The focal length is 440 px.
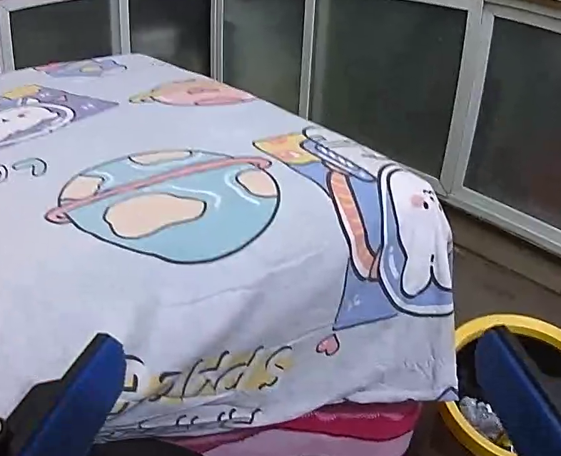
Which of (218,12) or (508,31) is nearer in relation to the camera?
(508,31)

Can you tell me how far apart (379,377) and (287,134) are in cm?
26.6

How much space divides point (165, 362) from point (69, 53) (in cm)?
152.4

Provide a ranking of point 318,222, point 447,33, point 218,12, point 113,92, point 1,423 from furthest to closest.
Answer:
point 218,12 > point 447,33 > point 113,92 > point 318,222 > point 1,423

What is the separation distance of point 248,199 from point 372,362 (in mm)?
201

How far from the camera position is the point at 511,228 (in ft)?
3.508

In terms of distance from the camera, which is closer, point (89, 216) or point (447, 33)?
point (89, 216)

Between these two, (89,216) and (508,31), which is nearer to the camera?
(89,216)

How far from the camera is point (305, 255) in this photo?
31.9 cm

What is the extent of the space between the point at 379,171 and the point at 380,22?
952mm

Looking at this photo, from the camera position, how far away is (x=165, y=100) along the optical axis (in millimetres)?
554

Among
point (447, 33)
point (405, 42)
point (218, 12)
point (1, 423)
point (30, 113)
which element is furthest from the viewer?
point (218, 12)

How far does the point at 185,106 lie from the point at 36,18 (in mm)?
1167

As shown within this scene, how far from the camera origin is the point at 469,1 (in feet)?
3.052

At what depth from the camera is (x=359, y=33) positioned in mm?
1233

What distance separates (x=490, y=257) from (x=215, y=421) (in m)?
1.095

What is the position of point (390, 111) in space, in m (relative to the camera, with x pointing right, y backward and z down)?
(0.330, -1.266, -0.351)

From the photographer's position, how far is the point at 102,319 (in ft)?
0.769

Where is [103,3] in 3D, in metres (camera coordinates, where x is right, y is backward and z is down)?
(-0.671, -1.386, -0.824)

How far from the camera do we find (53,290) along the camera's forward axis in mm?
233

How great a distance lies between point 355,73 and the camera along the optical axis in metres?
1.305

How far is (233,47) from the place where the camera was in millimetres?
1712

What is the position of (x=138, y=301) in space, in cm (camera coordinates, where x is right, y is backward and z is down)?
(-8.4, -24.8, 4.4)
